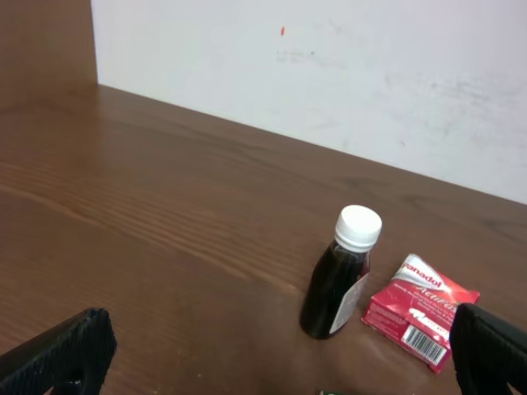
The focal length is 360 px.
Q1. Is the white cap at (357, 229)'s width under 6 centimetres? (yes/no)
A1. yes

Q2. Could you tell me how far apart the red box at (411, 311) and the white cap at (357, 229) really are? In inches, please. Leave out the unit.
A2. 4.0

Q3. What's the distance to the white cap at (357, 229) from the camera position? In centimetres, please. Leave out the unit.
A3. 23.9

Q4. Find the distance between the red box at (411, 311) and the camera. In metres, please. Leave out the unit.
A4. 0.286

